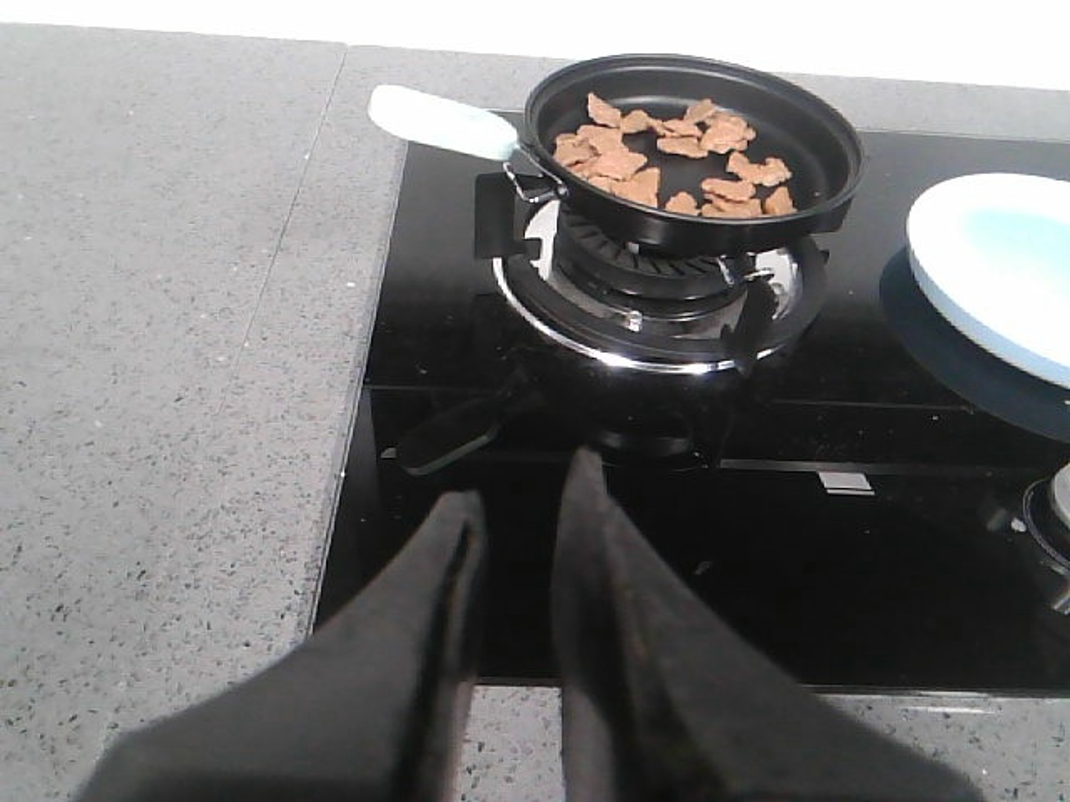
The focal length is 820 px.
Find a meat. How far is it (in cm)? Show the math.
Position in the image: (771, 174)
Edge pixels: (726, 166), (791, 174)
Apparent size = sqrt((791 - 726)^2 + (174 - 166)^2) = 65 px
True size ≈ 3.3 cm
Distance = focal length * true size / apparent size = 820 * 3.3 / 65 = 41.6 cm
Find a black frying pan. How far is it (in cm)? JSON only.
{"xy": [799, 129], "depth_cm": 43.3}
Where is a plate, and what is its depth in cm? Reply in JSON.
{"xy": [990, 233], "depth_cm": 49.4}
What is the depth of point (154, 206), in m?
0.474
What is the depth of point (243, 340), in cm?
40.0
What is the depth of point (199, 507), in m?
0.331
